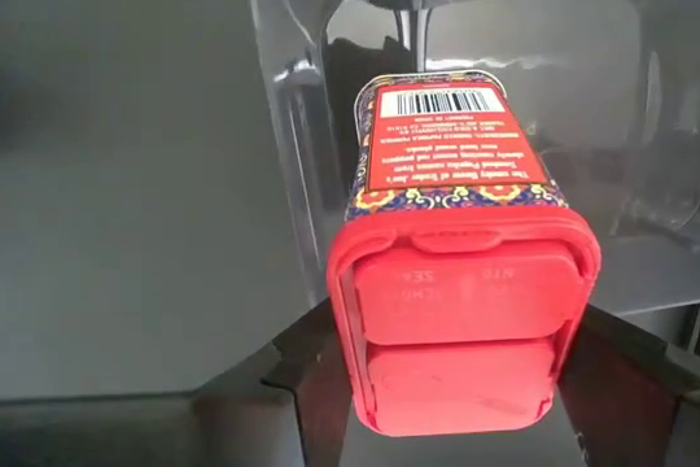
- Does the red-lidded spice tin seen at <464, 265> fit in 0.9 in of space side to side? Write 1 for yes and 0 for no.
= 0
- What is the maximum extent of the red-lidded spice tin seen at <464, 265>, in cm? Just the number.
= 10
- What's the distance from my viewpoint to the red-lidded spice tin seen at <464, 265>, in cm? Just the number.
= 7
